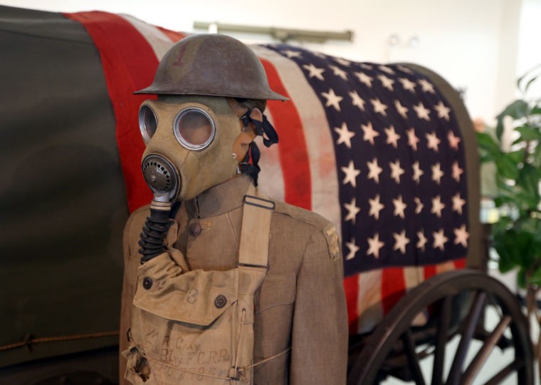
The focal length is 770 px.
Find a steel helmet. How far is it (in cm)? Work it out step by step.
Position in the image: (212, 70)
Opposite edges: (158, 65), (286, 98)
Apparent size = √((286 − 158)² + (98 − 65)²) = 132 px
True size ≈ 25.1 cm
Distance from the camera = focal length × true size ÷ apparent size = 770 × 25.1 ÷ 132 = 146.4 cm
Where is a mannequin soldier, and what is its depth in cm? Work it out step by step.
Position in the image: (223, 240)
Opposite edges: (188, 38), (248, 383)
Apparent size = √((248 − 188)² + (383 − 38)²) = 350 px
True size ≈ 68.1 cm
Distance from the camera = focal length × true size ÷ apparent size = 770 × 68.1 ÷ 350 = 149.8 cm
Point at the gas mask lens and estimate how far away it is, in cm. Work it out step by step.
Position in the image: (194, 128)
Opposite edges: (182, 110), (206, 146)
Apparent size = √((206 − 182)² + (146 − 110)²) = 43 px
True size ≈ 8.0 cm
Distance from the camera = focal length × true size ÷ apparent size = 770 × 8.0 ÷ 43 = 143.3 cm
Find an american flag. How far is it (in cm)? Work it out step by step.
Position in the image: (330, 155)
Opposite edges: (65, 15), (467, 229)
Apparent size = √((467 − 65)² + (229 − 15)²) = 455 px
True size ≈ 132.4 cm
Distance from the camera = focal length × true size ÷ apparent size = 770 × 132.4 ÷ 455 = 224.1 cm
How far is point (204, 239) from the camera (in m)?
1.560
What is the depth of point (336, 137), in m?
2.181
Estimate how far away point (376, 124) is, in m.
2.294
